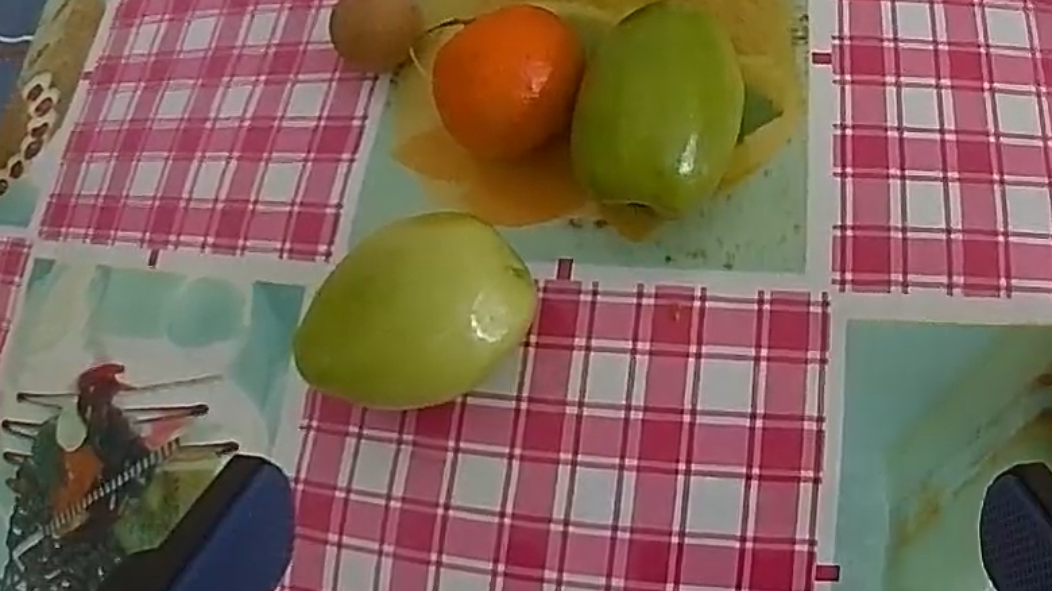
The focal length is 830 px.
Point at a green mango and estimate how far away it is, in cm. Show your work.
Pixel: (657, 119)
Endpoints: (580, 88), (741, 123)
Apparent size = √((741 − 580)² + (123 − 88)²) = 165 px
Actual size ≈ 3.5 cm
Distance = focal length × actual size ÷ apparent size = 830 × 3.5 ÷ 165 = 17.6 cm
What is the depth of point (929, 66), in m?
0.20
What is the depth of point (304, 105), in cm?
22.3
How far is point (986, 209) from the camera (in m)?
0.18
